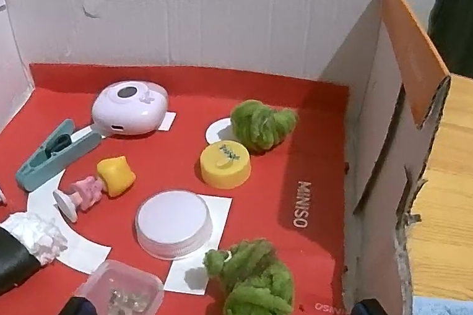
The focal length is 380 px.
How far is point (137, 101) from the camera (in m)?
0.242
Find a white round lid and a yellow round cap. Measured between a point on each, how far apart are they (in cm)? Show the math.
White round lid: at (173, 223), depth ≈ 19.2 cm
Yellow round cap: at (225, 164), depth ≈ 21.9 cm
Difference in the image plane ≈ 4.1 cm
Depth difference = 21.9 − 19.2 = 2.7 cm
Total distance = √(difference in the image plane² + depth difference²) = √(4.1² + 2.7²) = 4.9 cm
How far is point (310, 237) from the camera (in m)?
0.196
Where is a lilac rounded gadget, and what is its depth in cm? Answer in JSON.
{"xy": [130, 109], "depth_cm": 24.0}
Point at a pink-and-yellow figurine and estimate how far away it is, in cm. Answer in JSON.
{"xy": [95, 188], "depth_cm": 20.7}
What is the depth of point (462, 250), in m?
0.198
